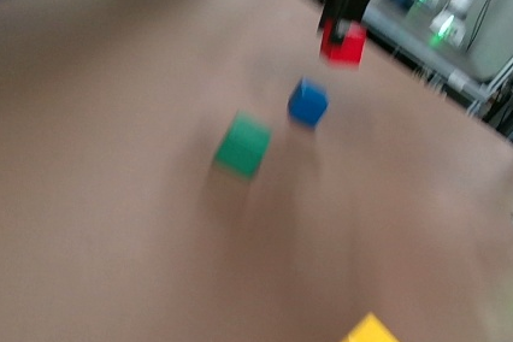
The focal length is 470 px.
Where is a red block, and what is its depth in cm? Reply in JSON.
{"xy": [347, 45], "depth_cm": 63.1}
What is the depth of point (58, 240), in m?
0.371
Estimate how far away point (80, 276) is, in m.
0.360
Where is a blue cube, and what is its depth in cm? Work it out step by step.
Position in the image: (307, 104)
Opposite edges: (298, 123), (317, 84)
Apparent size = sqrt((317 - 298)^2 + (123 - 84)^2) = 43 px
Real size: about 7.1 cm
Depth = focal length * real size / apparent size = 470 * 7.1 / 43 = 77.6 cm
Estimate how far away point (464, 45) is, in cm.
258.9
